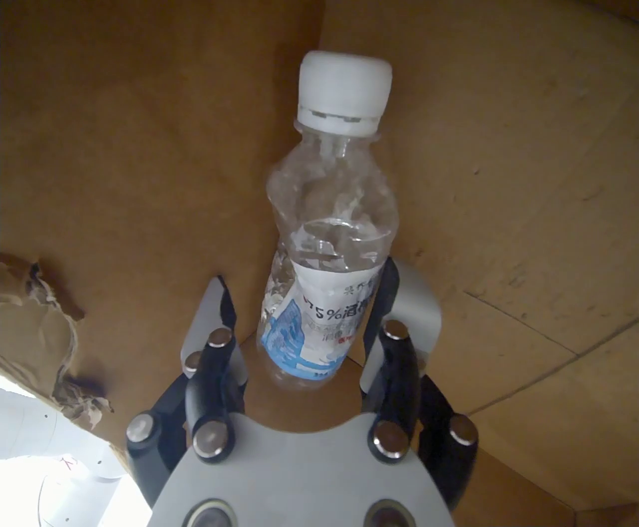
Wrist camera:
**Question:** Depth to the spot at (120, 493), please.
A: 376 millimetres
B: 202 millimetres
**Answer:** A

**Question:** Depth to the spot at (223, 237), please.
A: 210 millimetres
B: 117 millimetres
C: 676 millimetres
D: 377 millimetres
**Answer:** B

**Question:** Depth to the spot at (392, 390), please.
A: 67 millimetres
B: 122 millimetres
C: 222 millimetres
D: 402 millimetres
**Answer:** A

**Question:** Depth to the spot at (502, 274), please.
A: 106 millimetres
B: 214 millimetres
**Answer:** A

**Question:** Depth to the spot at (542, 376), please.
A: 75 millimetres
B: 49 millimetres
C: 116 millimetres
D: 32 millimetres
**Answer:** C

**Question:** Depth to the spot at (357, 173), please.
A: 41 millimetres
B: 81 millimetres
**Answer:** B

